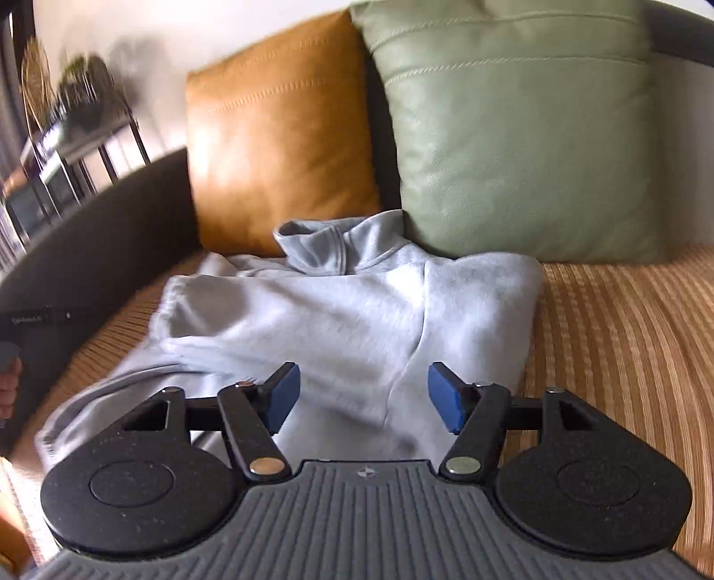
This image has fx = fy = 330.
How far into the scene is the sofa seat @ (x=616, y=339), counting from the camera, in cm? 25 centimeters
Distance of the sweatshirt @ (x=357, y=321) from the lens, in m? 0.32 meters
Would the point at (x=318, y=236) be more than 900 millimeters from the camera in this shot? No
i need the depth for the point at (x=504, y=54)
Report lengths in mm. 291 millimeters
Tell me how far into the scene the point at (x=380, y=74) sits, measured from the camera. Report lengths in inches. 16 inches
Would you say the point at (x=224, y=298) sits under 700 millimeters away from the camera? Yes
